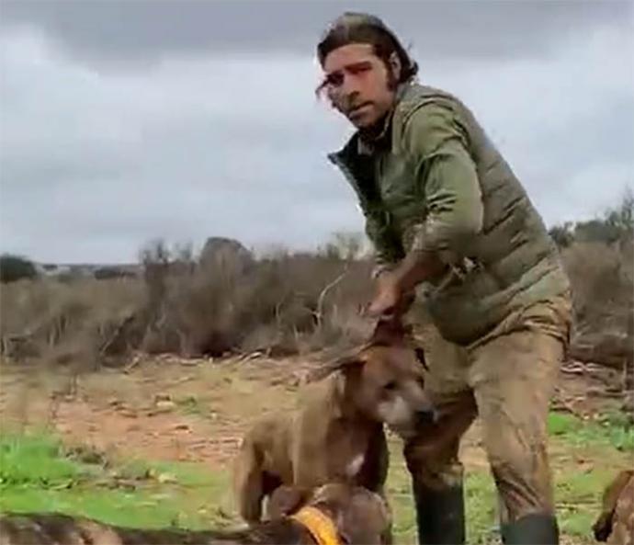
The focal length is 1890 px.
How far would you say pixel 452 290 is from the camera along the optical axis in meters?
7.69

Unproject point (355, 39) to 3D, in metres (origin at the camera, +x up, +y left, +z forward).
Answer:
(0.93, -0.15, 7.53)

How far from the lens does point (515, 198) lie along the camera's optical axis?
7625mm

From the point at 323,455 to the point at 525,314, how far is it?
1962mm

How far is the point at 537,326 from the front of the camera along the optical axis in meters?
7.55

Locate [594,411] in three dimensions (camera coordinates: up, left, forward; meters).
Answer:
(-1.43, -2.85, 19.39)

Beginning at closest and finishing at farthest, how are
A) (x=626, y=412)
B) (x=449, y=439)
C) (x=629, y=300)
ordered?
(x=449, y=439), (x=626, y=412), (x=629, y=300)

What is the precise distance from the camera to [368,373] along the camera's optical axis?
8.98 m

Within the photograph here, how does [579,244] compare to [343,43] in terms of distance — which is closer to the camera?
[343,43]

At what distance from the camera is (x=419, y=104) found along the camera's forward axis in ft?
24.2

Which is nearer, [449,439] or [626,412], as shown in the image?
[449,439]

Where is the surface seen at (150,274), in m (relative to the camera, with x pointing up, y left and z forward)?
(-0.03, 2.44, 27.66)

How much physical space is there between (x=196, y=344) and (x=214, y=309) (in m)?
1.01

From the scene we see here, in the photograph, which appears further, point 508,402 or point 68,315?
point 68,315

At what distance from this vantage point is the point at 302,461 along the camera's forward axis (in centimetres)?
941

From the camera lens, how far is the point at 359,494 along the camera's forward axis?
7102 mm

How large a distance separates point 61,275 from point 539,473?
22895 mm

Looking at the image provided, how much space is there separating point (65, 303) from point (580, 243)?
23.9 ft

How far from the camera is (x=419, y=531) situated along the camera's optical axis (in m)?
8.38

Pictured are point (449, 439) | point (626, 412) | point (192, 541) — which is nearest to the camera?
point (192, 541)

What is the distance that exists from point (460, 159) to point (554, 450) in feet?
32.1

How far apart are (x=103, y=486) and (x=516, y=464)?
7.07 m

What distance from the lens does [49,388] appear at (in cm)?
2173
